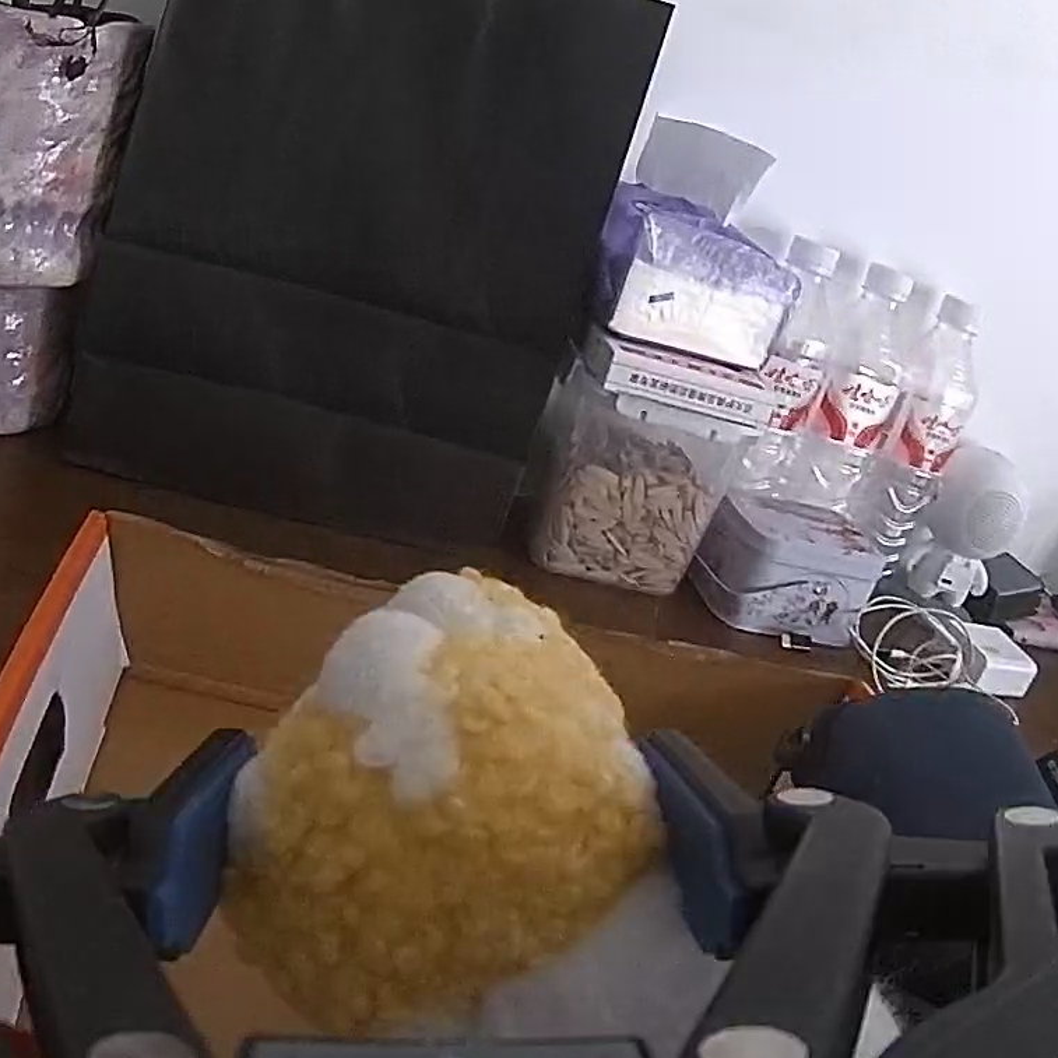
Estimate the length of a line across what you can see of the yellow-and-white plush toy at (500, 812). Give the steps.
Real size ≈ 5.1 cm
Edges: (236, 785), (662, 830)
Apparent size = √((662 - 236)² + (830 - 785)²) = 428 px
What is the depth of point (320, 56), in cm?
49.5
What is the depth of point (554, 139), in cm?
51.1
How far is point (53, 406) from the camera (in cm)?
57.8
